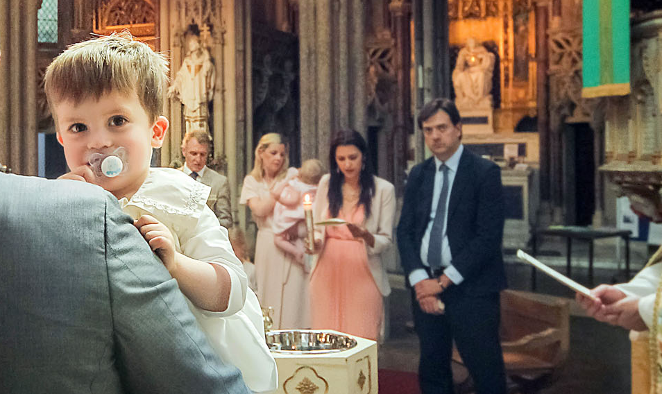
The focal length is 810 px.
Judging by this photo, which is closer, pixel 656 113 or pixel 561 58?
pixel 656 113

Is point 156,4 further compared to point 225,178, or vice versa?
point 156,4

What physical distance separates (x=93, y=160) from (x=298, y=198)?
3783 mm

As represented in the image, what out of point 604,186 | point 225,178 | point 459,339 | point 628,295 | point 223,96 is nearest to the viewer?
point 628,295

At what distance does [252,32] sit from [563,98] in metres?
5.55

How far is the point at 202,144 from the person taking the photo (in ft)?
15.1

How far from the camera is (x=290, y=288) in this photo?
509 cm

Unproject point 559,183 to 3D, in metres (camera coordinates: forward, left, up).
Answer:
(13.53, -3.70, 0.21)

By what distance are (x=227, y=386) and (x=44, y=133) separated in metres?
11.6

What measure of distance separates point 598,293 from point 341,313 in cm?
220

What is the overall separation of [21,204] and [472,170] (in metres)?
3.03

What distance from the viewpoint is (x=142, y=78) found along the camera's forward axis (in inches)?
51.2

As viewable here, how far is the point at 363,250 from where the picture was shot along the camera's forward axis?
4.66m

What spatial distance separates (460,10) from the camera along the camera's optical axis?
15024mm

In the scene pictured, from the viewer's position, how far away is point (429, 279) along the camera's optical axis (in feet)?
12.3

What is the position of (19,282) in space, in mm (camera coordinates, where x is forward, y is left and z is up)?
(888, 351, -96)

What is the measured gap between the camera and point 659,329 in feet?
8.10

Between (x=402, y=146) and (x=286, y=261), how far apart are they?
29.2 feet

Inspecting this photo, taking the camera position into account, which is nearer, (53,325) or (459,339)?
(53,325)

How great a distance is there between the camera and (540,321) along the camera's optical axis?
4236 mm

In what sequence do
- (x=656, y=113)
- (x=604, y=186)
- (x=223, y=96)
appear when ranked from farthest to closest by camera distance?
(x=604, y=186), (x=223, y=96), (x=656, y=113)

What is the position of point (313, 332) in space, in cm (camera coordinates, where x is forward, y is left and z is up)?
(270, 6, -45)

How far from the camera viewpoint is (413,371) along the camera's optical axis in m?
5.56
